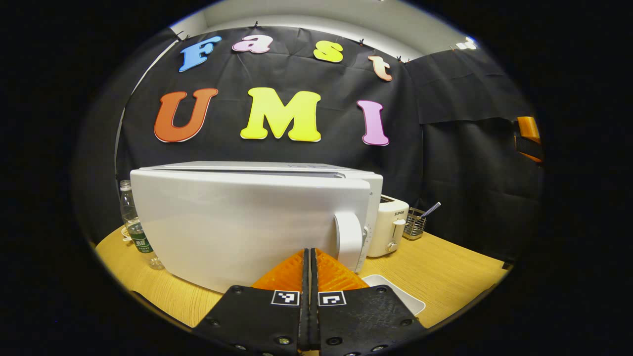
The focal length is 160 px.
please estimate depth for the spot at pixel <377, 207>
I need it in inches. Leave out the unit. 8.9
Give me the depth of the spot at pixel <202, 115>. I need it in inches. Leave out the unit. 18.9
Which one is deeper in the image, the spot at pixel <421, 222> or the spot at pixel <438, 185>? spot at pixel <438, 185>
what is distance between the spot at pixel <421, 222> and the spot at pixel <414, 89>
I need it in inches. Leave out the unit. 39.0
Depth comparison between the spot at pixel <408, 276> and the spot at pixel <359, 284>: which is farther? spot at pixel <408, 276>
